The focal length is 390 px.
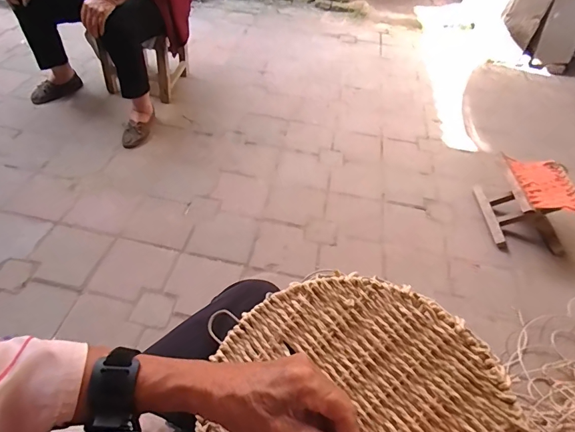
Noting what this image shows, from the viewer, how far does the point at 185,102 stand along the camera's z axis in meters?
1.777

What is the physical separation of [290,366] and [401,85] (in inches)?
83.39

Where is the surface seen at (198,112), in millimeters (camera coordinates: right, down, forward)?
(-405, -468, 1736)

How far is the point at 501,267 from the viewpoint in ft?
4.313

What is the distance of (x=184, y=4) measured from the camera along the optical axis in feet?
5.292

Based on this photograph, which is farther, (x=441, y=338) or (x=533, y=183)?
(x=533, y=183)

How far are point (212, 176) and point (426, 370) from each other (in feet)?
3.867

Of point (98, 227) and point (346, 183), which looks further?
point (346, 183)

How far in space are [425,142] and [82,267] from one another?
1.500 m

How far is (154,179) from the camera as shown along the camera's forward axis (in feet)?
4.542

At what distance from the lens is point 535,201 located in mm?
1302

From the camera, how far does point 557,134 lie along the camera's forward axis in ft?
6.690

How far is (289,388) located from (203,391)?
6.8 cm

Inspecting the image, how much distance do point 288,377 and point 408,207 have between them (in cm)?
125.8

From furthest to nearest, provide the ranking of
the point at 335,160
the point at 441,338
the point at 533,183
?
the point at 335,160, the point at 533,183, the point at 441,338

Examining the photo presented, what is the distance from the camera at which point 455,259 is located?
1.303 metres

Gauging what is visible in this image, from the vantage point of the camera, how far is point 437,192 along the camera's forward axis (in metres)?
1.545

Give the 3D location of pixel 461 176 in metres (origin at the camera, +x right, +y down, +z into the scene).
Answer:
(0.701, -0.158, 1.646)

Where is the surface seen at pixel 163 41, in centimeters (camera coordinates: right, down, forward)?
(-51.4, -72.5, 158.8)

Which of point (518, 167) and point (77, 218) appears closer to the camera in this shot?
point (77, 218)

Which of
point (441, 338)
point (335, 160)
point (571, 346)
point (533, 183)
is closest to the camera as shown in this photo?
point (441, 338)

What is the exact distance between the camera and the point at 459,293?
1.192m

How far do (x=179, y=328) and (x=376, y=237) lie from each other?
0.945m
